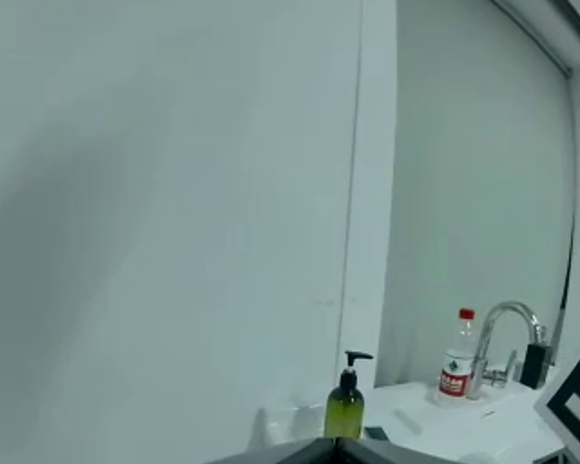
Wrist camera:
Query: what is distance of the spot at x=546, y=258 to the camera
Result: 114.8 cm.
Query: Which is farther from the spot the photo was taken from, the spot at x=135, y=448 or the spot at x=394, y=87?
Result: That would be the spot at x=394, y=87.
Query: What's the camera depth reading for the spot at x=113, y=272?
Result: Roughly 44.4 cm from the viewpoint.
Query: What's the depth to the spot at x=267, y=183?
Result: Close to 51.7 cm.
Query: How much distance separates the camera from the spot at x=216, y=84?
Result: Roughly 51.7 cm from the viewpoint.
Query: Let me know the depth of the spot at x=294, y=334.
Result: It's about 49.5 cm away.
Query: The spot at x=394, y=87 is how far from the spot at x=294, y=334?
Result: Just about 59.5 cm.
